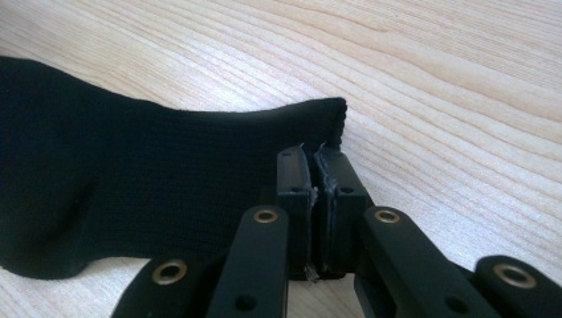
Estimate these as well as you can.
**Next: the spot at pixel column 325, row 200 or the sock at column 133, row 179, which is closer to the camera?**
The spot at pixel column 325, row 200, I think.

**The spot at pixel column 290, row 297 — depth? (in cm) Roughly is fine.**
Roughly 10 centimetres.

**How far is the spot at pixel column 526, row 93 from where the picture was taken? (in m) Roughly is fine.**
Roughly 0.14 metres.

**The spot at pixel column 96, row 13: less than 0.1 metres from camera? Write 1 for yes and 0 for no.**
0

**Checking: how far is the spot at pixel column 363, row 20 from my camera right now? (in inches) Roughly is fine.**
The depth is 7 inches.

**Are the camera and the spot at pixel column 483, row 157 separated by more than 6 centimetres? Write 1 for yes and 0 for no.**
1

